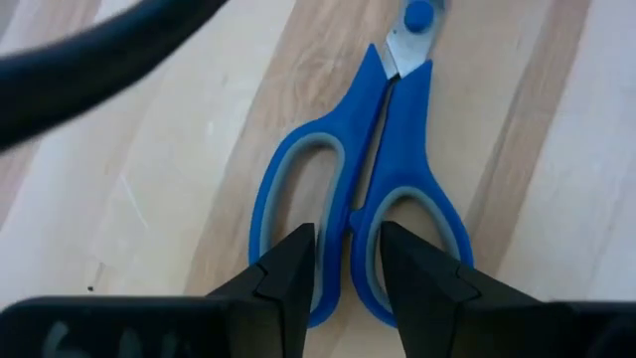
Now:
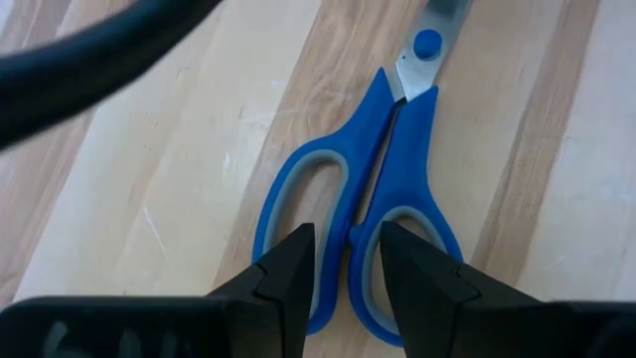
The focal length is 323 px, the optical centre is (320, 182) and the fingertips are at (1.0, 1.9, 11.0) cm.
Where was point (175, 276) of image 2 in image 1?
[156, 250]
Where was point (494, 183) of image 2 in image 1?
[486, 156]
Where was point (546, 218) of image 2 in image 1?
[535, 191]
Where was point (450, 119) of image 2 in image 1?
[444, 92]
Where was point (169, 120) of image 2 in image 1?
[149, 87]
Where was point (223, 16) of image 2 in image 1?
out of view
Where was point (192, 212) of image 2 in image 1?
[173, 183]
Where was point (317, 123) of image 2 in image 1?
[305, 91]
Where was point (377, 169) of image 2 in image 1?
[374, 147]
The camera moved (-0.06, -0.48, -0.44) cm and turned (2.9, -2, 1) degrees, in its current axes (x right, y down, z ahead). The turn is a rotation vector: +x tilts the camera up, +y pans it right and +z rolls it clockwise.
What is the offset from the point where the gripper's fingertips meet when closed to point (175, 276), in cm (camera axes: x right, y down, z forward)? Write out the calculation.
Same point in image 1: (156, 250)
Lens distortion: small
Corrected for the turn = (156, 250) rotated by (-2.9, 2, -1) degrees = (169, 269)
Shift in y = 269 − 276 = -7 px, too small to triangulate
Depth by eye ≈ 13.6 cm
Right of the camera = (x − centre x) × depth ÷ focal length = (175 − 320) × 13.6 ÷ 323 = -6.1 cm
Down from the camera = (y − centre y) × depth ÷ focal length = (276 − 182) × 13.6 ÷ 323 = 4.0 cm
Offset = (right, down, depth) − fingertips = (-6.1, 4.0, 13.6) − (1.0, 1.9, 11.0) = (-7.1, 2.1, 2.6) cm
Between the fingers? no
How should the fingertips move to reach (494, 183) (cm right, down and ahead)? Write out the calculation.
Same point in image 1: (486, 156)
Lens distortion: small
Corrected for the turn = (486, 156) rotated by (-2.9, 2, -1) degrees = (500, 169)
Shift in y = 169 − 183 = -14 px
Pixels from centre = 169 − 182 = -13 px
Depth = (focal length × move down − pixels from centre × move ahead) ÷ shift = (323 × (-0.48) − (-13) × (-0.44)) ÷ (-14) = (-155.04 − 5.72) ÷ (-14) = -160.76 ÷ (-14) = 11.5 cm
Right of the camera = (x − centre x) × depth ÷ focal length = (494 − 320) × 11.5 ÷ 323 = 6.2 cm
Down from the camera = (y − centre y) × depth ÷ focal length = (183 − 182) × 11.5 ÷ 323 = 0.0 cm
Offset = (right, down, depth) − fingertips = (6.2, 0.0, 11.5) − (1.0, 1.9, 11.0) = (5.2, -1.9, 0.5) cm
Between the fingers? no
